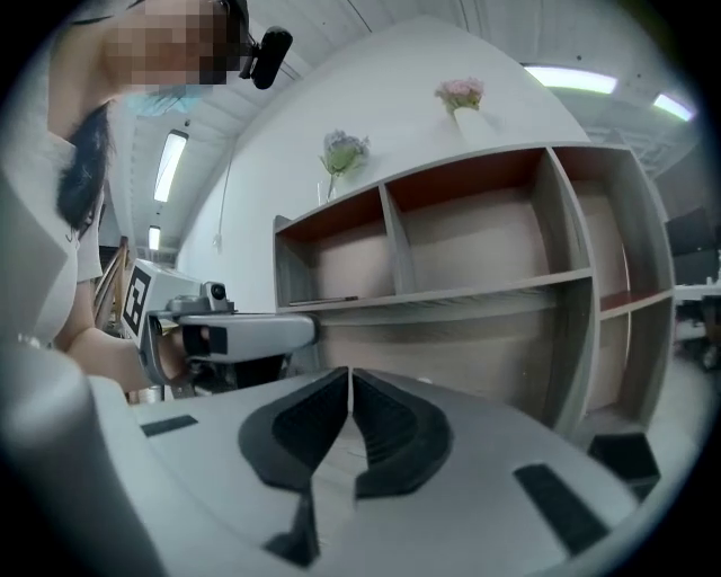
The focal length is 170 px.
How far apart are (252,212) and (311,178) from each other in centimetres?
43.9

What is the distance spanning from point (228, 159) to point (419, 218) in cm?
191.7

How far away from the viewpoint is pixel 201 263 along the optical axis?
52.20 inches

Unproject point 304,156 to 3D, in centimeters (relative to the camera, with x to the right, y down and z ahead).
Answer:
(-21.7, -55.5, 60.4)

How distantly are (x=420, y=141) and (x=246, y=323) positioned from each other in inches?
22.82

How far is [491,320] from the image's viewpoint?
291mm

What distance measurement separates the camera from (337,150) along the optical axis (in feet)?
1.30

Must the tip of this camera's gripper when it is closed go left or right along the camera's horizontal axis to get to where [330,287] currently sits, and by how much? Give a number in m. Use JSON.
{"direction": "left", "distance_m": 0.067}

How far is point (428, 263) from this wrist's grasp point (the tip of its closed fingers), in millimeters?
323

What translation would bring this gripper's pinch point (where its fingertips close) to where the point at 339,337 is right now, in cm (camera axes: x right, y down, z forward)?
(-3.9, 9.1, 36.6)

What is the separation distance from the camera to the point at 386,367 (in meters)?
0.41

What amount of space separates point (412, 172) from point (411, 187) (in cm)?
4.0

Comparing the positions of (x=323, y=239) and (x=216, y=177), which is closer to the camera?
(x=323, y=239)

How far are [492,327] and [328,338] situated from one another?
42.1 cm

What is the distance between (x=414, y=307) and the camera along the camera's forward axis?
0.36 meters

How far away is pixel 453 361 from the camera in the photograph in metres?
0.33

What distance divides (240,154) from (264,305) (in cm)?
129.0

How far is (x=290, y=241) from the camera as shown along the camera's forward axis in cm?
46.4

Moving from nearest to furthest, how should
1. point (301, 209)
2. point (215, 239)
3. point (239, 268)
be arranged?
point (301, 209) < point (239, 268) < point (215, 239)

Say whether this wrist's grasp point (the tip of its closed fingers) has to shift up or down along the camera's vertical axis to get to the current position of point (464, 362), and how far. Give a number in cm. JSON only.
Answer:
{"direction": "down", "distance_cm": 11.2}

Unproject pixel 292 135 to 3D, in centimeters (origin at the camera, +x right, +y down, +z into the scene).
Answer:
(-31.9, -76.1, 66.2)

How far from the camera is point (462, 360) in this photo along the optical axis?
32.1cm

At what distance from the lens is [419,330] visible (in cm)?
36.8

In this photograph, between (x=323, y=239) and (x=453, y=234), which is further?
(x=323, y=239)

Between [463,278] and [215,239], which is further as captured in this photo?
[215,239]

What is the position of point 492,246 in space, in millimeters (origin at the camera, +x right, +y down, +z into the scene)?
(282, -84, 291)

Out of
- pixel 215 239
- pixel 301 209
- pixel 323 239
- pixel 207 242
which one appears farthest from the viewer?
pixel 207 242
